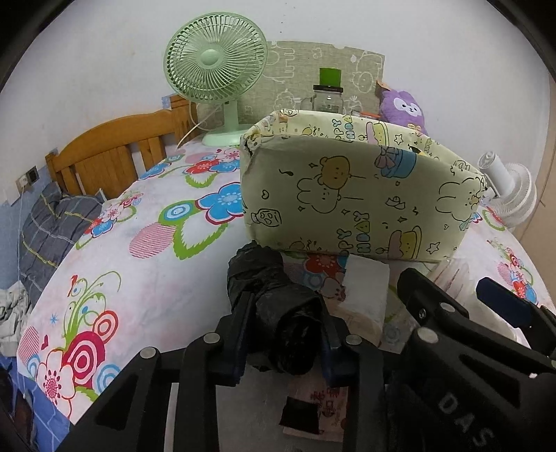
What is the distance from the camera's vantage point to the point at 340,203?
0.140 meters

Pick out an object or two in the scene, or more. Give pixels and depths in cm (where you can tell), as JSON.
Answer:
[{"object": "black roll", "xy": [275, 306], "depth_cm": 8.5}, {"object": "yellow box", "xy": [361, 195], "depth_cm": 13.3}, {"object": "glass jar", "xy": [327, 99]}]

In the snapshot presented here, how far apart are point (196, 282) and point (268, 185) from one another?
0.094 metres

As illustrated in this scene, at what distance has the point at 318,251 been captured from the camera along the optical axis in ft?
0.569

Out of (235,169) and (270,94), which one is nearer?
(235,169)

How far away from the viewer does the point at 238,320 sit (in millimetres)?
85

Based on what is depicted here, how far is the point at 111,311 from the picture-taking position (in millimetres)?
130

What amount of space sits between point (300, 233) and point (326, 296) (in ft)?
0.166

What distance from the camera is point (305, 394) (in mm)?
90

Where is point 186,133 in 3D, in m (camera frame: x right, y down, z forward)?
(-0.283, -0.327, 0.537)

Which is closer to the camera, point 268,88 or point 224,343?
point 224,343

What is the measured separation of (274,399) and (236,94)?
479mm

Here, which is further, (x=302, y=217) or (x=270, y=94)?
(x=270, y=94)

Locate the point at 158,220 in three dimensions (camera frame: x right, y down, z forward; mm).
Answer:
(-143, -26, 223)

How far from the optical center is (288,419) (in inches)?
3.18

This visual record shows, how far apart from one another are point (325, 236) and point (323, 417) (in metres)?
0.124

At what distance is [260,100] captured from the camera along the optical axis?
51.8 centimetres

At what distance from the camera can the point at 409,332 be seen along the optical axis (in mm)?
123
